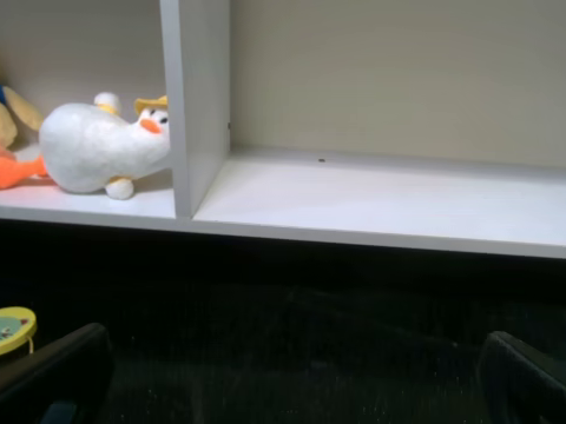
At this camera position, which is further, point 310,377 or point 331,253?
point 331,253

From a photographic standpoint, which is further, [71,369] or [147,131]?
[147,131]

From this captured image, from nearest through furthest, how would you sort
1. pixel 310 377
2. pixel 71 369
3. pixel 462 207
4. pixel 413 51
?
pixel 71 369, pixel 310 377, pixel 462 207, pixel 413 51

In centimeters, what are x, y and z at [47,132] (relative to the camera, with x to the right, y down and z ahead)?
(-18.8, -6.4, 31.5)

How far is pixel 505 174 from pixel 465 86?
114 mm

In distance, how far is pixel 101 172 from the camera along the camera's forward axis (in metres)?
0.32

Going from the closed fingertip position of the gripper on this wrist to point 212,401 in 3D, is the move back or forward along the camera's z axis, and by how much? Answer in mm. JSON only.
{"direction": "forward", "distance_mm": 167}

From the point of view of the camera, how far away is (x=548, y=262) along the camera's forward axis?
41.7 centimetres

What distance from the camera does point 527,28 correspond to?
408 millimetres

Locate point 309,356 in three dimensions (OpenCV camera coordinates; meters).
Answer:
(0.021, 0.113, 0.301)

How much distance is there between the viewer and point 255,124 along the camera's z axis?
18.47 inches

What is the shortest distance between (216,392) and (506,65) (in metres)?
0.45

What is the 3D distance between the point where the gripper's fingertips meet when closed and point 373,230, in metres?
0.22

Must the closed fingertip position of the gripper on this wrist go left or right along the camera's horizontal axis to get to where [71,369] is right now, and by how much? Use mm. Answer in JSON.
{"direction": "left", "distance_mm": 47}

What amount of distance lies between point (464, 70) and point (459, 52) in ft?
0.07

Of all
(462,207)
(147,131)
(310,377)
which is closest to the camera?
(310,377)

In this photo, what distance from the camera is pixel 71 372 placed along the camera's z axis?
3.16 inches

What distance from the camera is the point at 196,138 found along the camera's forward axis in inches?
12.46

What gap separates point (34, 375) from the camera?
7.2cm

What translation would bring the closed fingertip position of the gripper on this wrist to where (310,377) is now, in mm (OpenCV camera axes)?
(17, 91, 184)

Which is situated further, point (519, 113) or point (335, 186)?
point (519, 113)

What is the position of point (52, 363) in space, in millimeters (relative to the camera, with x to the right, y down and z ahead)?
(-45, 30, 77)

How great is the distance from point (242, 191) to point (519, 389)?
306mm

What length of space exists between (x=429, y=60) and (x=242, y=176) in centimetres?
24.6

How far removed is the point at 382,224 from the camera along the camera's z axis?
321mm

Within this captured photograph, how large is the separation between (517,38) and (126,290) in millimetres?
483

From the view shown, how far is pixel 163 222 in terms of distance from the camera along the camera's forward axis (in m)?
0.31
